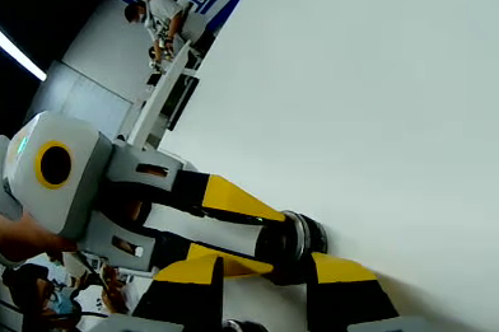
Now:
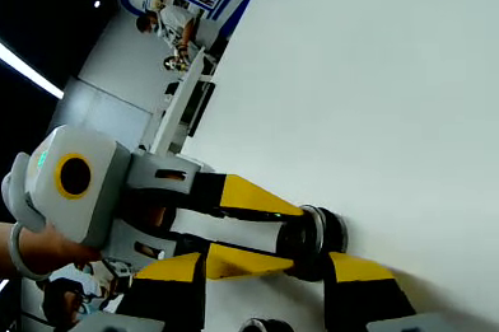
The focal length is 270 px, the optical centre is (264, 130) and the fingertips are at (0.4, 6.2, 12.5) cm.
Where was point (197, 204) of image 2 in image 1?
[177, 201]
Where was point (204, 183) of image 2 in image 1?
[186, 182]
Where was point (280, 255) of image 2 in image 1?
[259, 258]
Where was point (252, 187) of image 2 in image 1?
[235, 189]
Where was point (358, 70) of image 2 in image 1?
[347, 78]
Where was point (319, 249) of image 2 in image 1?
[300, 255]
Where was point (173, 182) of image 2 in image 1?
[154, 178]
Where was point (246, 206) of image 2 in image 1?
[228, 208]
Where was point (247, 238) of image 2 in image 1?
[226, 239]
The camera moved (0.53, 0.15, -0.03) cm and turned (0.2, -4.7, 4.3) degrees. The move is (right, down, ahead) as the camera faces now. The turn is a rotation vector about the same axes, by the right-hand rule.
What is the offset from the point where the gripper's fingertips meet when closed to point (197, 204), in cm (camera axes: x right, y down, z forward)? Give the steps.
In image 1: (177, 201)
Lens distortion: too large to triangulate
Depth ≈ 15.5 cm
Right of the camera ≈ -4.0 cm
Down from the camera ≈ 4.5 cm
Offset = (right, down, depth) − fingertips = (-4.0, 4.5, 15.5) − (0.4, 6.2, 12.5) = (-4.4, -1.7, 3.0) cm
Would the fingertips close on that exact spot? no
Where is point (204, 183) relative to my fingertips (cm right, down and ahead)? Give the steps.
In image 1: (186, 182)
Lens distortion: too large to triangulate
Depth ≈ 15.6 cm
Right of the camera ≈ -3.6 cm
Down from the camera ≈ 3.2 cm
Offset = (right, down, depth) − fingertips = (-3.6, 3.2, 15.6) − (0.4, 6.2, 12.5) = (-4.0, -3.0, 3.1) cm
Would the fingertips close on that exact spot? no
